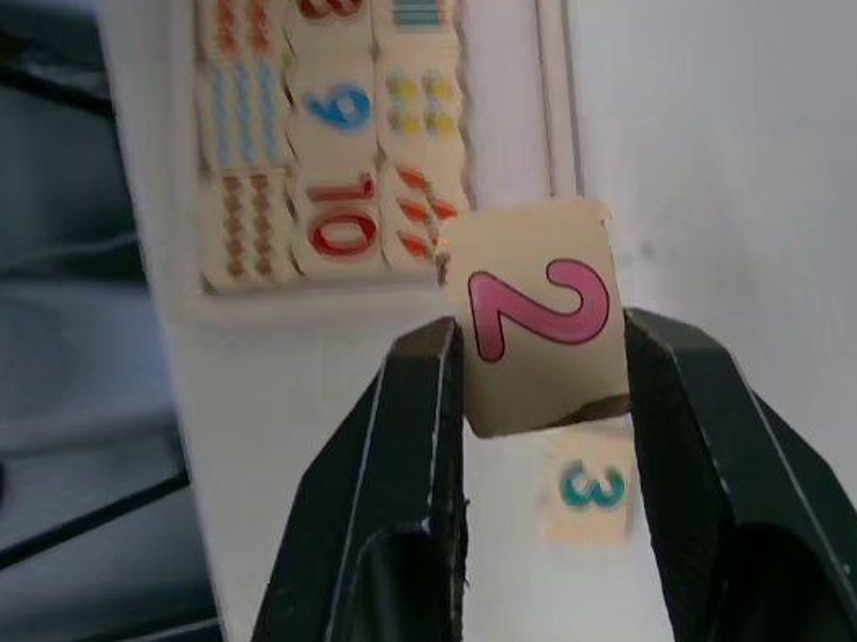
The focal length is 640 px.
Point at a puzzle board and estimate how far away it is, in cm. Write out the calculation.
Position in the image: (332, 44)
Edge pixels: (176, 114), (571, 114)
Size in pixels = 571 − 176 = 395 px
Physical size ≈ 12.7 cm
Depth = focal length × physical size / size in pixels = 640 × 12.7 / 395 = 20.6 cm
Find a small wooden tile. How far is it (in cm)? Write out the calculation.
Position in the image: (592, 464)
Edge pixels: (545, 484), (631, 489)
Size in pixels = √((631 − 545)² + (489 − 484)²) = 86 px
Physical size ≈ 2.9 cm
Depth = focal length × physical size / size in pixels = 640 × 2.9 / 86 = 21.6 cm
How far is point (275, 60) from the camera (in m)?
0.202
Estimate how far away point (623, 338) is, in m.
0.097
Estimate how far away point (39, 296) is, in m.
0.339
